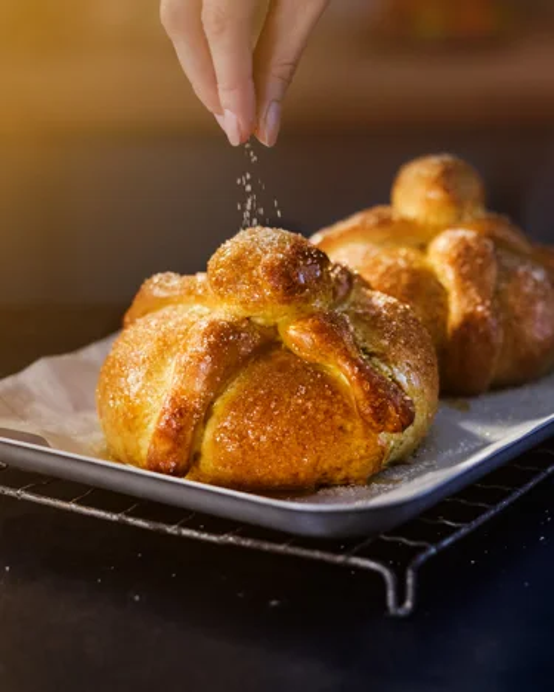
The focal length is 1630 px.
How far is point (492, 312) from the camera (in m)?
0.701
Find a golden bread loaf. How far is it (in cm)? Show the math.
Position in the image: (266, 372)
Edge pixels: (101, 375), (435, 369)
Apparent size = sqrt((435 - 101)^2 + (375 - 369)^2) = 334 px
Physical size ≈ 12.0 cm
Depth = focal length * physical size / apparent size = 1630 * 12.0 / 334 = 58.6 cm
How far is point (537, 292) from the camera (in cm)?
72.3
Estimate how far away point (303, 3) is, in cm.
60.6
